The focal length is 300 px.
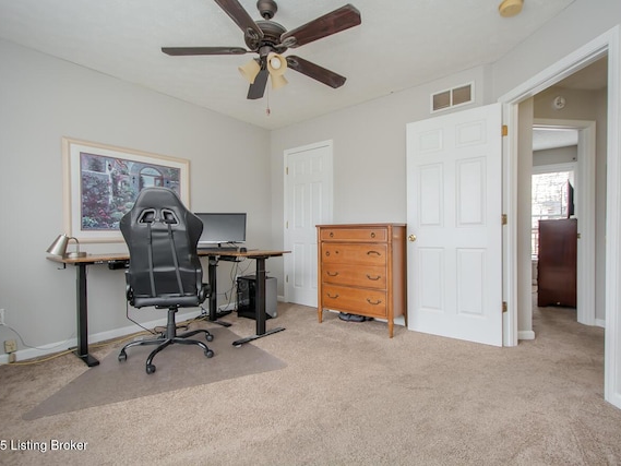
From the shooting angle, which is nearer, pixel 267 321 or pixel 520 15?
pixel 520 15

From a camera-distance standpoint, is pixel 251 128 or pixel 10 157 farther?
pixel 251 128

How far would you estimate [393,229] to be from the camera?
2856mm

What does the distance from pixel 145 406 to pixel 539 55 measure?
3566mm

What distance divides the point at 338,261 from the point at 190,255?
150cm

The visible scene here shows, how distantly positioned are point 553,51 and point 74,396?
12.7 ft

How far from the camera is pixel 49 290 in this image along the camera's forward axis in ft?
8.40

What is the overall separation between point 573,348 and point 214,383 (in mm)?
2879

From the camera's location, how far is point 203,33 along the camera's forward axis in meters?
2.29

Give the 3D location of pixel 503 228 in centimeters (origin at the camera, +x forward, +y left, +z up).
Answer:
(255, -167, 4)

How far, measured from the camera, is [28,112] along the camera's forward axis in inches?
96.8

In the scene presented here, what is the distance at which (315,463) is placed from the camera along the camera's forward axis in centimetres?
127

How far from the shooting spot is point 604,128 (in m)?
3.24

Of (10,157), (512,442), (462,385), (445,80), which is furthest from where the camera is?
(445,80)

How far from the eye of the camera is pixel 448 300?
9.16 ft

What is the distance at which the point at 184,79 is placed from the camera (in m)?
2.98

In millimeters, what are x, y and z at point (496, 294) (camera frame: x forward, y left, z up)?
(2544, -1594, -524)

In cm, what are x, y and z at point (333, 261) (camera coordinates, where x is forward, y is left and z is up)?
(320, -25, -30)

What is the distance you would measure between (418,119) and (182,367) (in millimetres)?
3172

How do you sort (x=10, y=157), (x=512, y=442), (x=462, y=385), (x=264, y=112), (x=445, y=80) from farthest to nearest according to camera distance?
1. (x=264, y=112)
2. (x=445, y=80)
3. (x=10, y=157)
4. (x=462, y=385)
5. (x=512, y=442)

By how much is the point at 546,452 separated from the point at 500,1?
8.59 ft

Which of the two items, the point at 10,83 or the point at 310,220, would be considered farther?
the point at 310,220

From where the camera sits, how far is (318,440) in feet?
4.64
